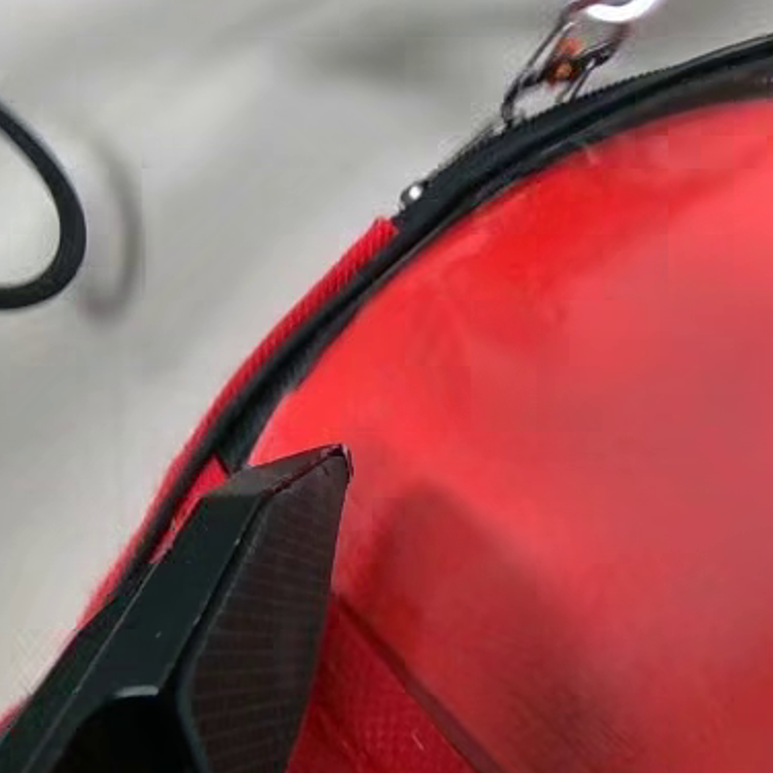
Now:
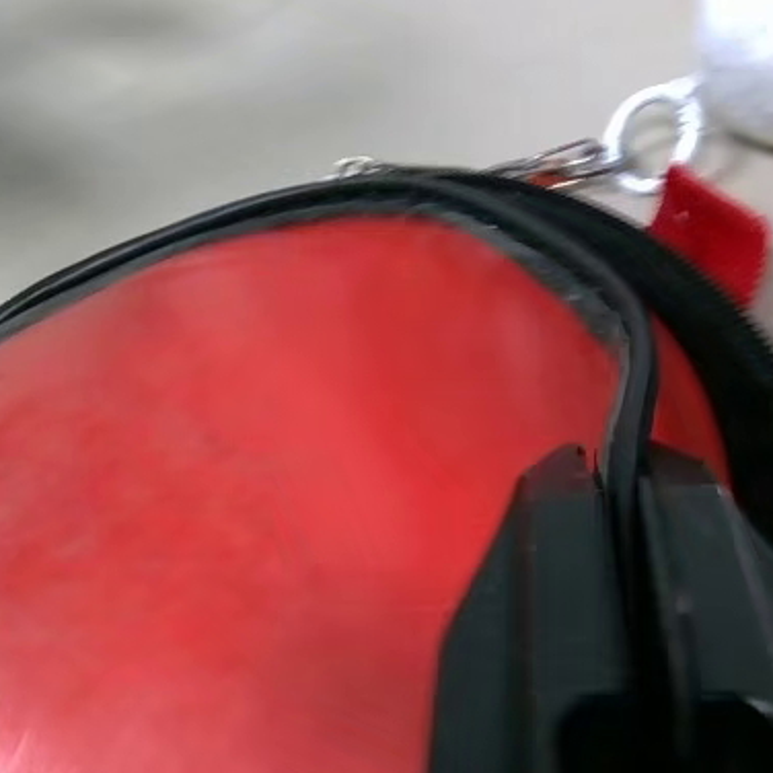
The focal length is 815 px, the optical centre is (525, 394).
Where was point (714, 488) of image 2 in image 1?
on the gripper
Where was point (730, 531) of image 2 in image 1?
on the gripper
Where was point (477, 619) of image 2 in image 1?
on the gripper
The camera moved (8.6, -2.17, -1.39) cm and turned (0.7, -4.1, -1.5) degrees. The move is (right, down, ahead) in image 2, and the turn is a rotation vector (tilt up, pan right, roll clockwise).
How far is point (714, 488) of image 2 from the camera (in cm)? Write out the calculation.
In image 1: it moves with the camera, so can't triangulate
Estimated depth ≈ 7.7 cm
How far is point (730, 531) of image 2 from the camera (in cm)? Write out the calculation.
In image 1: it moves with the camera, so can't triangulate
Estimated depth ≈ 7.2 cm
